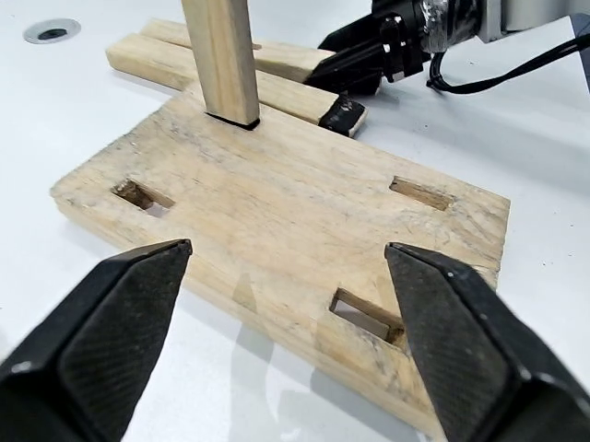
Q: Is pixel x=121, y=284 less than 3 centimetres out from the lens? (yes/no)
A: No.
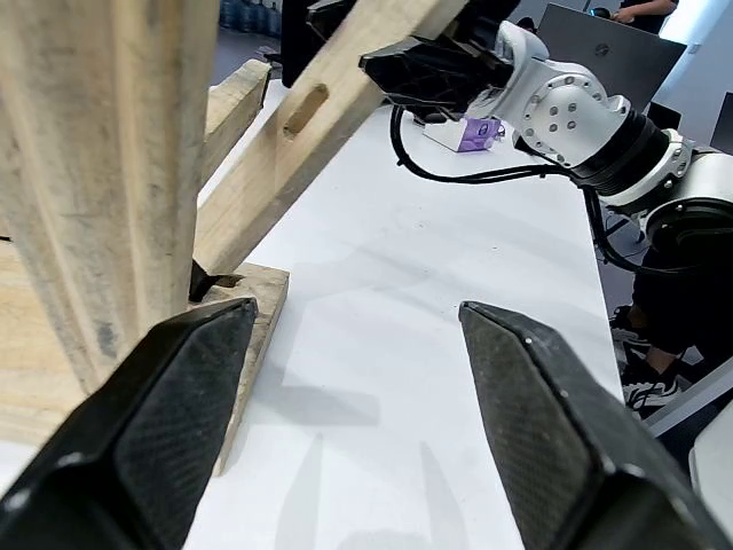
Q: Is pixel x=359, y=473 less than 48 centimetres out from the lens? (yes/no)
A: Yes.
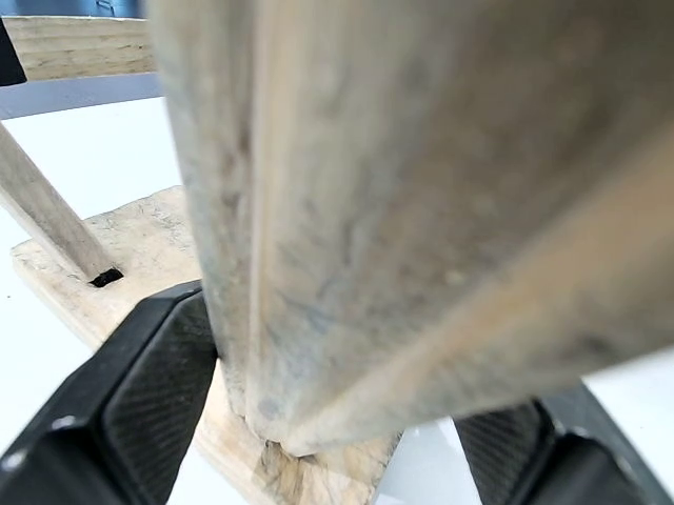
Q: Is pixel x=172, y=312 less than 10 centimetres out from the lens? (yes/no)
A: Yes.
